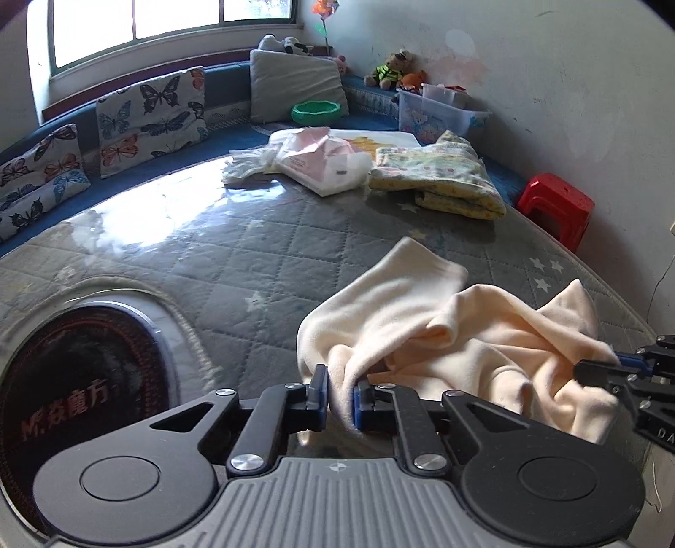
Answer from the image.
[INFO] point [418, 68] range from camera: 145.3 cm
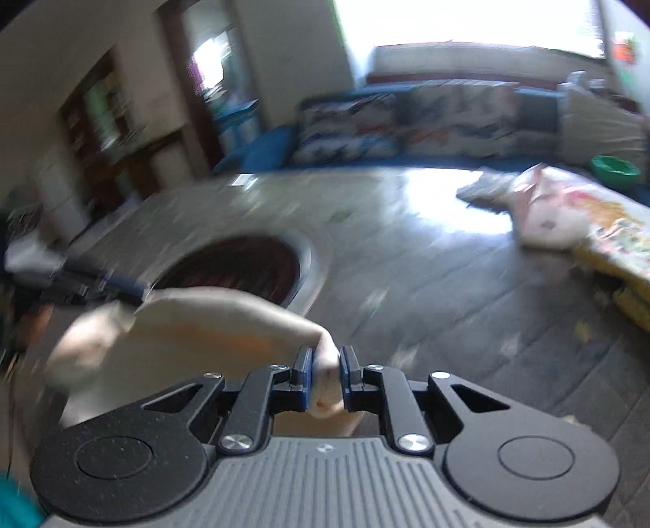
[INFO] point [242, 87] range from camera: 326.1 cm
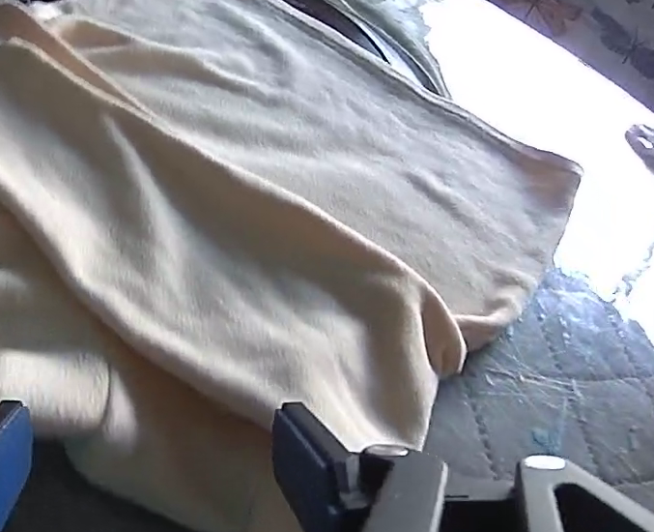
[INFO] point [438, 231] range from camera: 32.5 cm
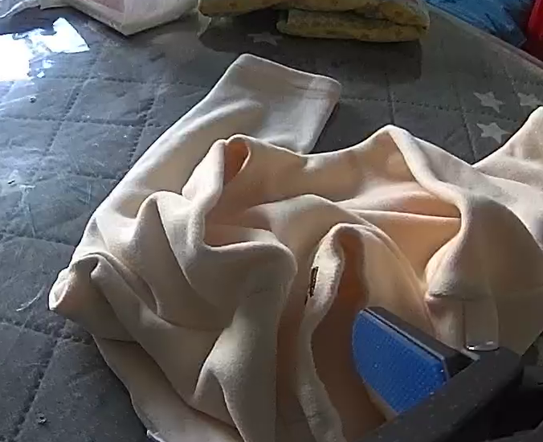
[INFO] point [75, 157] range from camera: 34.8 cm
